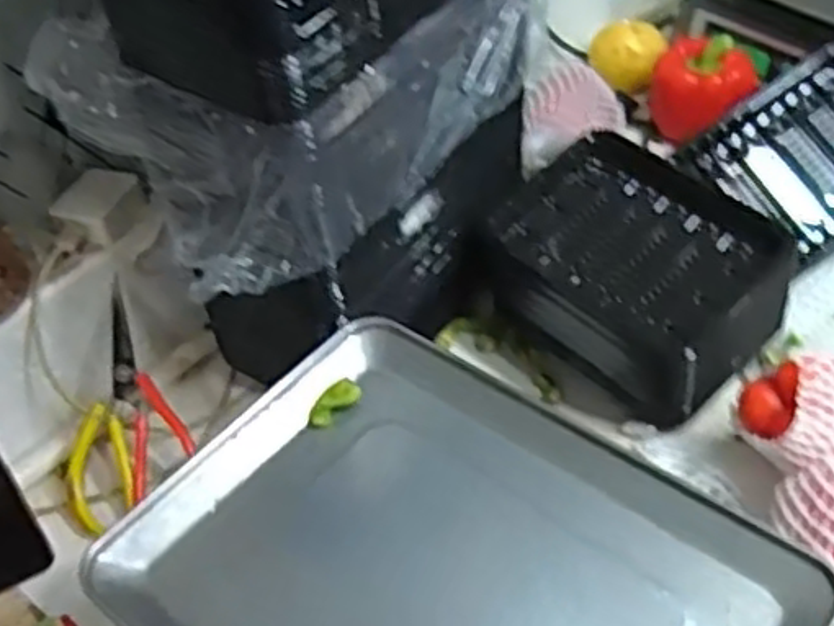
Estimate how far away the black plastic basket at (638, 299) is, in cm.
72.4
